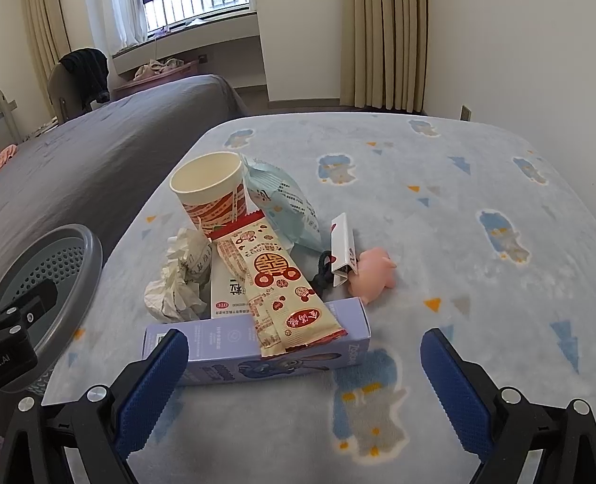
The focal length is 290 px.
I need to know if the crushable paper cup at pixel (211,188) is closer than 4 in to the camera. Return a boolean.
false
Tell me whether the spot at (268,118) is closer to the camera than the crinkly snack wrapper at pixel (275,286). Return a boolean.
false
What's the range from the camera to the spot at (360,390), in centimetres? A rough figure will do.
Its depth is about 18 cm.
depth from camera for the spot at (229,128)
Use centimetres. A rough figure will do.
It's about 55 cm away.
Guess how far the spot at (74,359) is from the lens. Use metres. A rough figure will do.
Its depth is about 0.20 m.
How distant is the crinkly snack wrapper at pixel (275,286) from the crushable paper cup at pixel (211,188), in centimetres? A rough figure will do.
Roughly 12 cm in a straight line.
